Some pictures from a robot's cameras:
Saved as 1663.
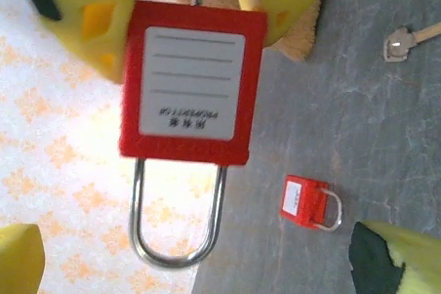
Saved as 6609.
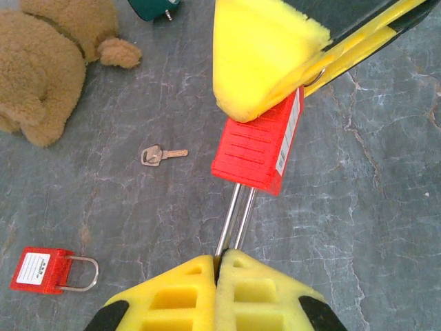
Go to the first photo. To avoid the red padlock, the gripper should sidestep left.
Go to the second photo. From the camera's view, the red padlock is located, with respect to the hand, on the left.
